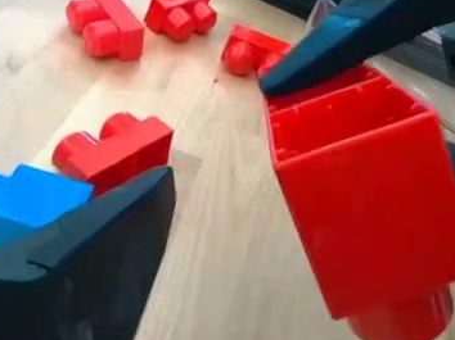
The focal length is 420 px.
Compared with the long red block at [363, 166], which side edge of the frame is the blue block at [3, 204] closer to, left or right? Left
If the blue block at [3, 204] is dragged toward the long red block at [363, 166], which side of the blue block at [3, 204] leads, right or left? Right
